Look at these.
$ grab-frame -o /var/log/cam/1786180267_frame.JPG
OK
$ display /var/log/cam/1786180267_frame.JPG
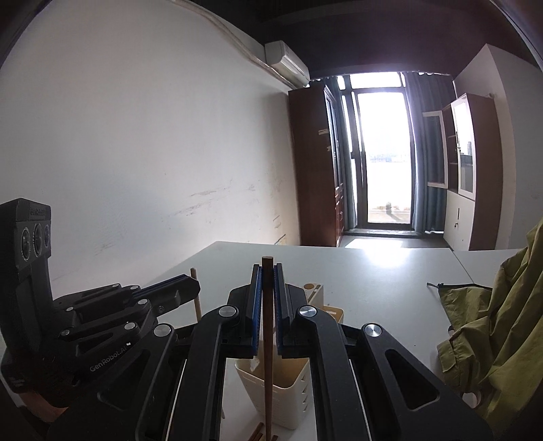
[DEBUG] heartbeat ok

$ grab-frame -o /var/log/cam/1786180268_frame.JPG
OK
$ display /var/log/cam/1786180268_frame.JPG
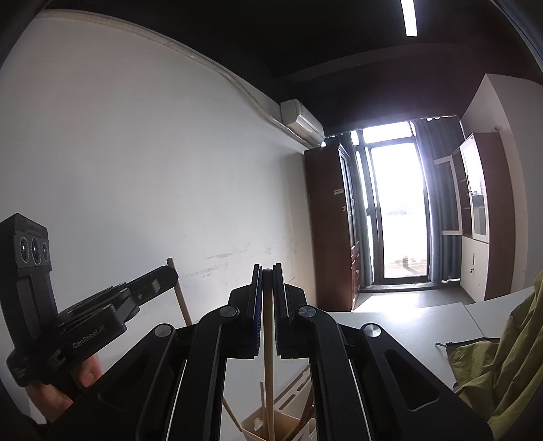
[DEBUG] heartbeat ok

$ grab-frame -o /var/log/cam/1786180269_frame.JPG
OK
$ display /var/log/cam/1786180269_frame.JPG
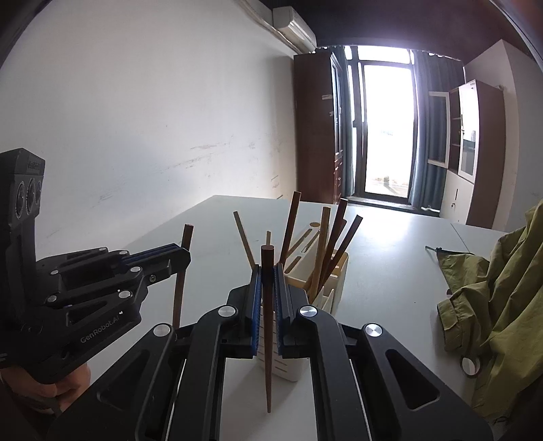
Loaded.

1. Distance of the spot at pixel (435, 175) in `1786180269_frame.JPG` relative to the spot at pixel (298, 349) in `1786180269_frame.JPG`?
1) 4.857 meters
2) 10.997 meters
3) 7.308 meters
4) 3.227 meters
4)
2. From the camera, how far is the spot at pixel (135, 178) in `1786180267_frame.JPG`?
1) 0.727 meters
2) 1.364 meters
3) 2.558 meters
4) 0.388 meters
1)
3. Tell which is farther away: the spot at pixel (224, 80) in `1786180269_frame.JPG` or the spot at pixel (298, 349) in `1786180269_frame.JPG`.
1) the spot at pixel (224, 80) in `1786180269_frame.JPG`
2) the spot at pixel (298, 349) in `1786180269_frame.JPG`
1)
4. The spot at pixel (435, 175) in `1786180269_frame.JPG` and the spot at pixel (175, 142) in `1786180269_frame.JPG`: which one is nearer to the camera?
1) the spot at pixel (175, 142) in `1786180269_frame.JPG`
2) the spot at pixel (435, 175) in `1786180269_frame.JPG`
1)
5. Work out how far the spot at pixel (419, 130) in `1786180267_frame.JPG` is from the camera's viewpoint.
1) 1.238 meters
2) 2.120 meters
2)
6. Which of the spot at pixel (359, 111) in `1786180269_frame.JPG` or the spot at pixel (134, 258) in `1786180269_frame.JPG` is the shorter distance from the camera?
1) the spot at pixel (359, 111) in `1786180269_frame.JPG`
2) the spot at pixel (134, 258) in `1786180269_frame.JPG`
2)
